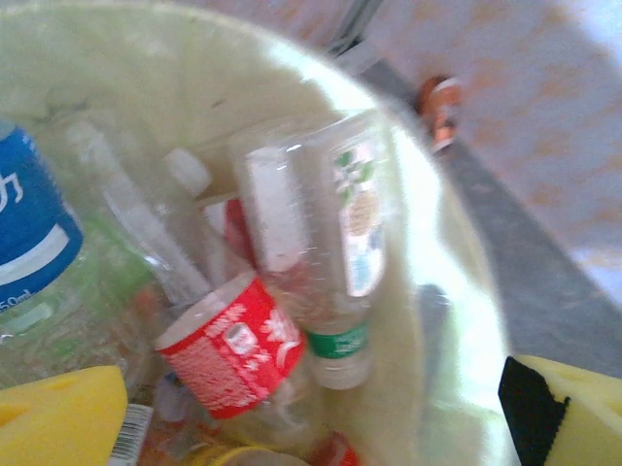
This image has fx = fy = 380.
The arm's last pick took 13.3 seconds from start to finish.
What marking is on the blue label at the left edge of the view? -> White lettering and a curved white stripe
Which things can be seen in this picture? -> There are clear plastic bottles with labels in a pale round container, yellow and black gripper fingers, and a blurry orange object on the floor outside.
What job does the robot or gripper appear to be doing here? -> It seems to be putting items into a container or picking them out of it.
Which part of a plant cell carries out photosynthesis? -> The chloroplast
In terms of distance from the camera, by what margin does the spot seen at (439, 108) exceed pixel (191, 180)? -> Just about 13.5 in.
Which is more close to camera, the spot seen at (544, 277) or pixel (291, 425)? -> That's pixel (291, 425).
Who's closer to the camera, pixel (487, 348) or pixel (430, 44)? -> Looks like pixel (487, 348).
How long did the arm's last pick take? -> The last pick took 13.3 seconds.
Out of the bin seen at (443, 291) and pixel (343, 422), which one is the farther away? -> It would be pixel (343, 422).
